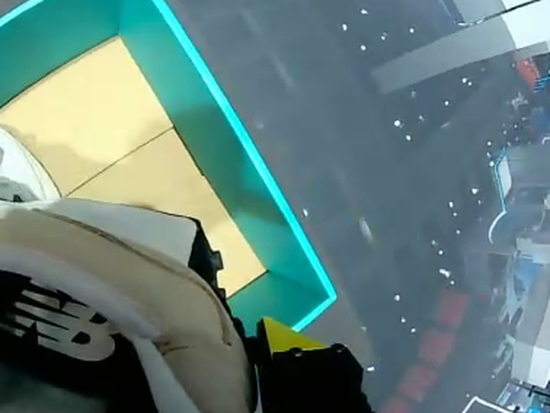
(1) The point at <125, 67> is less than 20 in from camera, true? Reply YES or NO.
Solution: YES
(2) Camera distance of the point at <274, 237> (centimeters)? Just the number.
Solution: 29.5
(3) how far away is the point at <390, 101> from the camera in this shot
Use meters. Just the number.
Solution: 0.490
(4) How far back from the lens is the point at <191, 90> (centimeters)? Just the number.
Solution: 24.7
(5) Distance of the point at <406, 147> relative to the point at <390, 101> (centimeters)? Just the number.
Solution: 8.5
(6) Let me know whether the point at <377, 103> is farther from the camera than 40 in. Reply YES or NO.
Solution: NO
